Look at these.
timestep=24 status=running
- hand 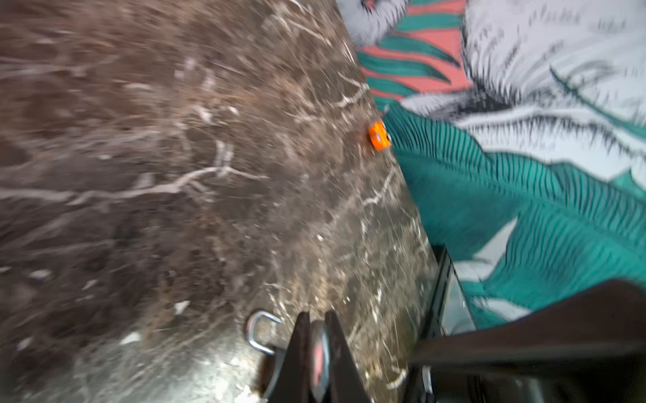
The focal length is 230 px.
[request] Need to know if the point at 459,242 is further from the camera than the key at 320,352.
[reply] yes
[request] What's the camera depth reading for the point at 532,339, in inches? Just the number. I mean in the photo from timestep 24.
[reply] 3.0
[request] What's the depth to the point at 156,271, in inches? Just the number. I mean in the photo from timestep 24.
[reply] 5.8
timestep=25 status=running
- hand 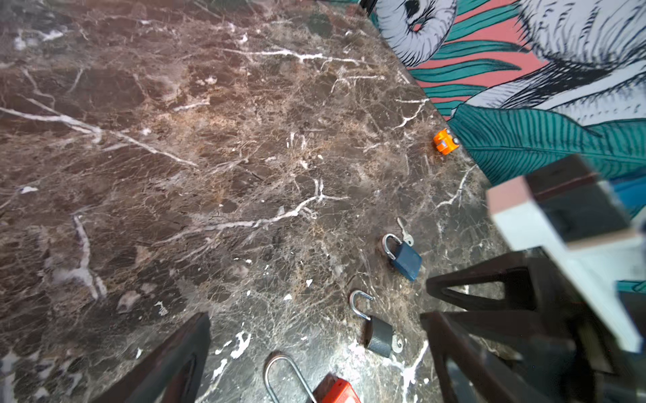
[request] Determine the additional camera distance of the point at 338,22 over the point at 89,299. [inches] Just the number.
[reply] 12.6
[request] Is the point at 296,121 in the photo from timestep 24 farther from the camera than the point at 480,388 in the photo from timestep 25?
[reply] yes
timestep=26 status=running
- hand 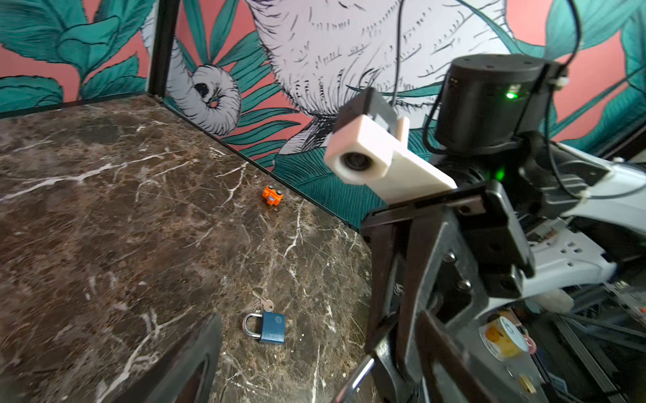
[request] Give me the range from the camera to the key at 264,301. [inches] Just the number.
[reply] 14.2
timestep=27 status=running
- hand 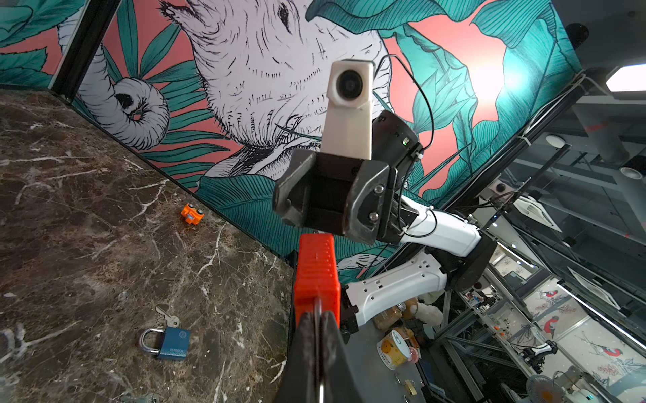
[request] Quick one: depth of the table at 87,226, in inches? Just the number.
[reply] 14.2
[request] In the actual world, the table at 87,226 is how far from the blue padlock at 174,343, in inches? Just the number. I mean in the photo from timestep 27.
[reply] 8.9
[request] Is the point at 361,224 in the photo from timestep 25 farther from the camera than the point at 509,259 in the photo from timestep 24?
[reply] no
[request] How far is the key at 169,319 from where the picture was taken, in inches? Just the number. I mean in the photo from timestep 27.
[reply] 13.6
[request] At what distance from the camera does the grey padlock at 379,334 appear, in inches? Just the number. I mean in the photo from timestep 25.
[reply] 9.8
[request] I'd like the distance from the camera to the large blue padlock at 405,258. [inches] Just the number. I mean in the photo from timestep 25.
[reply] 11.9
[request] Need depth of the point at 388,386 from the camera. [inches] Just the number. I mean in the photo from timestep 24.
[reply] 11.3
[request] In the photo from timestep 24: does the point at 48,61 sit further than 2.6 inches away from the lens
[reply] yes
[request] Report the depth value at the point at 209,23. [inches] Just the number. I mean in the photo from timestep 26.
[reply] 21.4
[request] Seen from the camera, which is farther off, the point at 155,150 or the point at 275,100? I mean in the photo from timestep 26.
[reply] point at 275,100
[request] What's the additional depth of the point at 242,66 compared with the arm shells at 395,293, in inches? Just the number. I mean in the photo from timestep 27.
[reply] 5.8
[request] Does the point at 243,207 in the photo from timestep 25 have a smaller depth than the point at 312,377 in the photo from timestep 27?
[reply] no
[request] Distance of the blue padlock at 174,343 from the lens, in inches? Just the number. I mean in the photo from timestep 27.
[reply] 12.5
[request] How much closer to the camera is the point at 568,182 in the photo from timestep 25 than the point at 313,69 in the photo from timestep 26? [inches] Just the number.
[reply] 17.1
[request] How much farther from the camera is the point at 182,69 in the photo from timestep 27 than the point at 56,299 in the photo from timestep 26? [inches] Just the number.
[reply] 13.1
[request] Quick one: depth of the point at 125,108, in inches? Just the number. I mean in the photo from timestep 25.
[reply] 9.8
